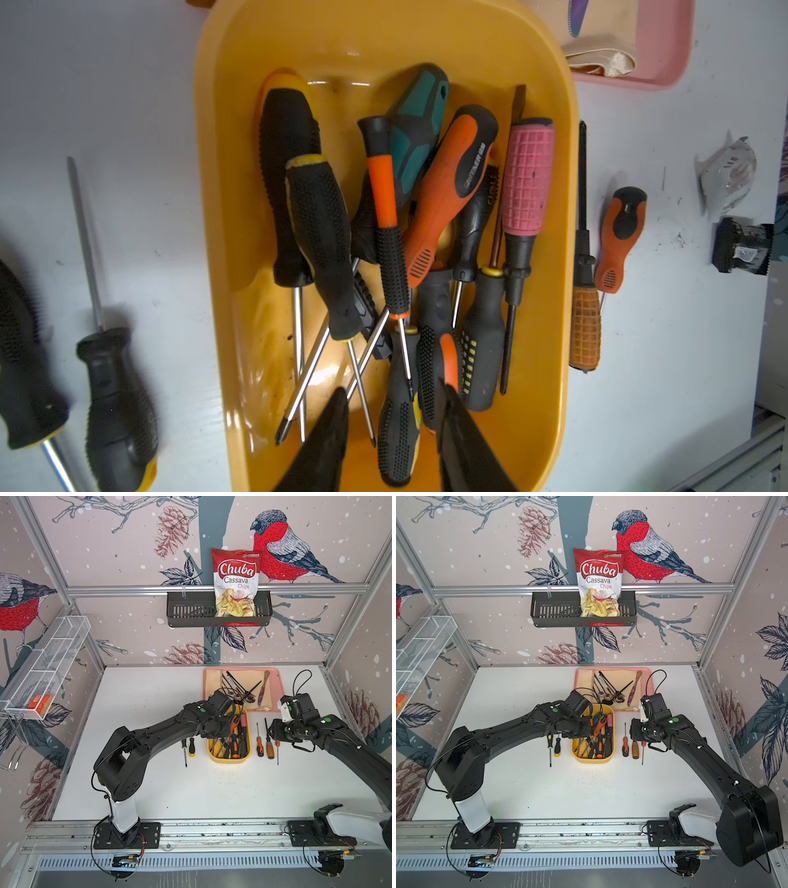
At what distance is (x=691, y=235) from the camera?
28.4 cm

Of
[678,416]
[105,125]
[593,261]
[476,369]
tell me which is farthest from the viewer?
[678,416]

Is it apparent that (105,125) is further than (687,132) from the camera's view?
No

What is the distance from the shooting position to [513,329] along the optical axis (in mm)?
169

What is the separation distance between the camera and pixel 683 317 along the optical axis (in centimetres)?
29.5

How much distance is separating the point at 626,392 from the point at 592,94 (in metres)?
0.269

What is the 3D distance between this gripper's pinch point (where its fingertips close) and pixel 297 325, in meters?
0.074

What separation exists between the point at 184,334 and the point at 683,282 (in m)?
0.439

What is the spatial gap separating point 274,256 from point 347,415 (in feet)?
0.280

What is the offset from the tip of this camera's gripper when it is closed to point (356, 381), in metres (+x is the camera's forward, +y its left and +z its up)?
(0.068, 0.021, -0.028)

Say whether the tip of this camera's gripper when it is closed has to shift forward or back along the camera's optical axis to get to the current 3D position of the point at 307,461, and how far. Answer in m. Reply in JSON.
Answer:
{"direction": "back", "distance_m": 0.032}

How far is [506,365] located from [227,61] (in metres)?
0.200

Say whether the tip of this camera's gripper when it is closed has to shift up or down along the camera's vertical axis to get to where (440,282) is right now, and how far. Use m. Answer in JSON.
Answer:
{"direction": "up", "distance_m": 0.027}

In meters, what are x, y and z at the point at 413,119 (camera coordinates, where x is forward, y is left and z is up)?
(0.141, -0.011, 0.058)

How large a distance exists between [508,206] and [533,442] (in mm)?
126

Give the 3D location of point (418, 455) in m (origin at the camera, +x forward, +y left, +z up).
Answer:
(0.173, -0.017, -0.126)

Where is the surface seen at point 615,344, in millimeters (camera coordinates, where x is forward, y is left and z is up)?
(263, -213, -93)

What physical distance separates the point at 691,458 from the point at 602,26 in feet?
1.514

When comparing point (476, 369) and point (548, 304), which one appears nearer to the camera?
point (548, 304)

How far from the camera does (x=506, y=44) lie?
130mm

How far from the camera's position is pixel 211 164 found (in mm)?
89

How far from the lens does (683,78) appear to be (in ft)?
0.838

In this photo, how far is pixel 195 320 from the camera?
0.148 meters

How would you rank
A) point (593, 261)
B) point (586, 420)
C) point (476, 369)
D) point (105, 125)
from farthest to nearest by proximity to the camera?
1. point (586, 420)
2. point (593, 261)
3. point (476, 369)
4. point (105, 125)

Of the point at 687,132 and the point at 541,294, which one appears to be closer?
the point at 541,294

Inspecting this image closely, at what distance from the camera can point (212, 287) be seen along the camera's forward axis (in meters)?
0.092

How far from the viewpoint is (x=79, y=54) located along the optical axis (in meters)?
0.123
